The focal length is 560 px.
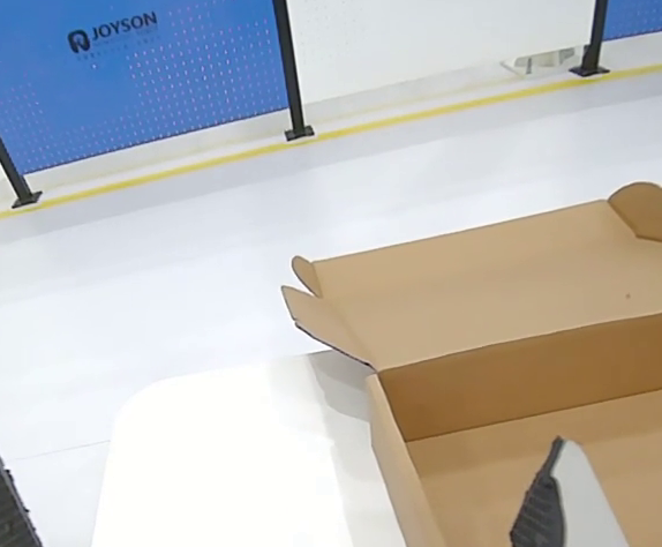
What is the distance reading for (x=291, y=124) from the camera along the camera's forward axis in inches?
108.93

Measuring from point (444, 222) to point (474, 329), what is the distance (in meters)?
1.595

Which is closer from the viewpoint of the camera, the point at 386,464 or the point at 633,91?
the point at 386,464

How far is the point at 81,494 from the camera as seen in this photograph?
1.146 meters

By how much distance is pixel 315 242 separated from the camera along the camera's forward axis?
191.6 centimetres

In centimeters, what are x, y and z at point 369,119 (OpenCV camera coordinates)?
(16.3, -66.9, 273.0)

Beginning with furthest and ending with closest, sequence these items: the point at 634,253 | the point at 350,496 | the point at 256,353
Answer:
1. the point at 256,353
2. the point at 634,253
3. the point at 350,496

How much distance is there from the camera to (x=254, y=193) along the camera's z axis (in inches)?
89.51

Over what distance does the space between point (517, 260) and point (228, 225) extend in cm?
163.9

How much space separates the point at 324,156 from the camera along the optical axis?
97.38 inches

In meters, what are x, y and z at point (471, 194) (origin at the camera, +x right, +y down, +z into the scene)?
(0.472, -0.256, 2.065)

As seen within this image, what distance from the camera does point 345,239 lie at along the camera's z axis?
6.291 ft

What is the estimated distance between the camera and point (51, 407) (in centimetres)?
137.6

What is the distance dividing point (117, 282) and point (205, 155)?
3.207ft

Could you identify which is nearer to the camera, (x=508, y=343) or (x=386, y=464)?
(x=386, y=464)

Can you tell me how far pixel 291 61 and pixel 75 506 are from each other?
2.077 meters

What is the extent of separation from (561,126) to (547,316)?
2.245m

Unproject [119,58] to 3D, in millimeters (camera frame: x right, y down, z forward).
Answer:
(-857, -865, 2381)

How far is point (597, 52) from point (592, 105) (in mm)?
439

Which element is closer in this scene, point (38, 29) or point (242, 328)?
point (242, 328)

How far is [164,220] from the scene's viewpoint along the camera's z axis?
2.173m

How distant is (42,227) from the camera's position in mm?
2258

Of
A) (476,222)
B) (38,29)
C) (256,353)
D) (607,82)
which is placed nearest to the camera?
(256,353)
